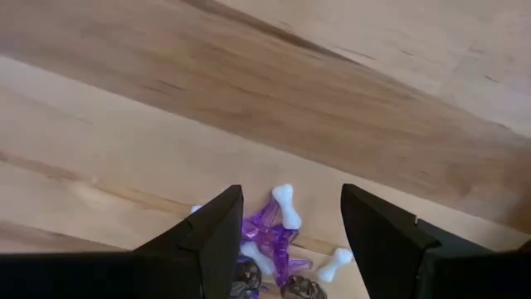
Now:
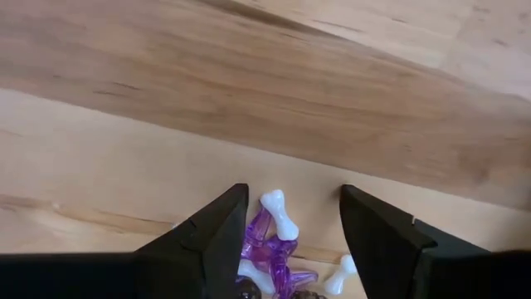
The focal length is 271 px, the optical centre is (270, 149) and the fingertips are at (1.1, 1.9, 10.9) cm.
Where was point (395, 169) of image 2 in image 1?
[390, 177]
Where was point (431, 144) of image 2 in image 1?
[424, 158]
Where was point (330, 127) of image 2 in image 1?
[339, 135]
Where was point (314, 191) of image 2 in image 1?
[319, 188]
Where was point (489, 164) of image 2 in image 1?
[473, 180]
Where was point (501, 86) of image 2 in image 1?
[489, 115]
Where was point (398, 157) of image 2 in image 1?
[394, 166]
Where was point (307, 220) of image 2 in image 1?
[310, 213]
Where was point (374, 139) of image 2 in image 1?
[375, 149]
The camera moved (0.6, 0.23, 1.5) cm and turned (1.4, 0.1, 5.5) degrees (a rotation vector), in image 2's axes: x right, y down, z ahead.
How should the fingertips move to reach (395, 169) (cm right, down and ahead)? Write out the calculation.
In image 1: (390, 177)
Lens distortion: small
With the camera's turn undone = (390, 177) rotated by (-1.4, -0.1, -5.5) degrees = (392, 172)
Disparity in x = 392 - 395 = -3 px, too small to triangulate
Depth ≈ 10.3 cm
Right of the camera = (x - centre x) × depth / focal length = (395 - 270) × 10.3 / 271 = 4.8 cm
Down from the camera = (y - centre y) × depth / focal length = (169 - 149) × 10.3 / 271 = 0.8 cm
Offset = (right, down, depth) - fingertips = (4.8, 0.8, 10.3) - (1.1, 1.9, 10.9) = (3.7, -1.1, -0.6) cm
Would the fingertips close on that exact spot? maybe
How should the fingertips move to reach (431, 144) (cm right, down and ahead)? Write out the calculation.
In image 1: (424, 158)
Lens distortion: small
With the camera's turn undone = (424, 158) rotated by (-1.4, -0.1, -5.5) degrees = (424, 150)
Disparity in x = 424 - 431 = -7 px, too small to triangulate
Depth ≈ 9.9 cm
Right of the camera = (x - centre x) × depth / focal length = (431 - 270) × 9.9 / 271 = 5.9 cm
Down from the camera = (y - centre y) × depth / focal length = (144 - 149) × 9.9 / 271 = -0.2 cm
Offset = (right, down, depth) - fingertips = (5.9, -0.2, 9.9) - (1.1, 1.9, 10.9) = (4.8, -2.1, -1.0) cm
Would the fingertips close on that exact spot? no
